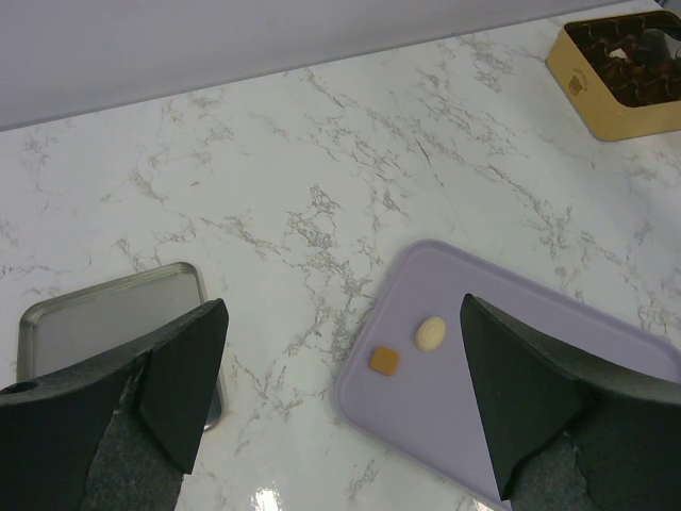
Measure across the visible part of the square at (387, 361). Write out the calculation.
Physical size ≈ 2.7 cm
Edges: (373, 355), (398, 366)
Size in the image = √((398 - 373)² + (366 - 355)²) = 27 px
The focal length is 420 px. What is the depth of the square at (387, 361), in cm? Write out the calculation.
Distance = focal length · physical size / size in the image = 420 · 2.7 / 27 = 42.0 cm
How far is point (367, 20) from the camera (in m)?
0.627
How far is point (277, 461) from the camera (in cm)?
37.8
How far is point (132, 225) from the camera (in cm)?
49.6
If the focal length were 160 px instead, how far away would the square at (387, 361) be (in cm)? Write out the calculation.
Distance = focal length · physical size / size in the image = 160 · 2.7 / 27 = 16.0 cm
